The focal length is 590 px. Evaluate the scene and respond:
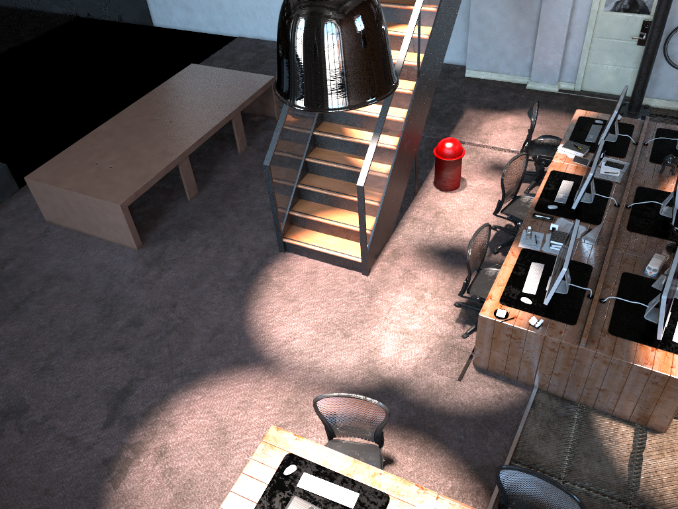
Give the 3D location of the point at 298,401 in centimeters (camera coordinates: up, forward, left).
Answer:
(-141, 563, 38)

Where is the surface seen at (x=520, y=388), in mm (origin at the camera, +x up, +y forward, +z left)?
(-1266, 5570, -1718)

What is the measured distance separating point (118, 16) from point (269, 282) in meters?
8.81

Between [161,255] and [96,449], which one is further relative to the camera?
[161,255]

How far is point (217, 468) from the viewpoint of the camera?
5176 mm

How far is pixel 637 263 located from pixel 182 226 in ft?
17.8

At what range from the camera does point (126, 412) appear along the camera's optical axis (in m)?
5.69

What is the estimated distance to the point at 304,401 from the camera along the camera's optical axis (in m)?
5.63

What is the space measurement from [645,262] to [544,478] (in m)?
2.84

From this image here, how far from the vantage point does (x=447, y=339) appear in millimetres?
6069

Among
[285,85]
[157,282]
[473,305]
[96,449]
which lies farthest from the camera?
[157,282]

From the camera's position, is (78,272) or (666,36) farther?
(666,36)

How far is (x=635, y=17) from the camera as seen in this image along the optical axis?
28.8 feet

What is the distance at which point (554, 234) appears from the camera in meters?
5.92

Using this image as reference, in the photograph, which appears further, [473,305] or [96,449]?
[473,305]

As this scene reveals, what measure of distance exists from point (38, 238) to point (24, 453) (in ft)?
11.0

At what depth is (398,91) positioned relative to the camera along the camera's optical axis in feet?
20.8

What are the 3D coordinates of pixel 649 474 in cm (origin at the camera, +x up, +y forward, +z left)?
(-182, 487, -257)

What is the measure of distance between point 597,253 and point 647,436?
5.72 ft

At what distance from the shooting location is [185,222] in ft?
25.9

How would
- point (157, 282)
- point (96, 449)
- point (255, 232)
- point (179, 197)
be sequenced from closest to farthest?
point (96, 449) < point (157, 282) < point (255, 232) < point (179, 197)

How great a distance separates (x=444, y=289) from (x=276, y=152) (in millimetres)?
2431

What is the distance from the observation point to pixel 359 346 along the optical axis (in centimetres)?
609
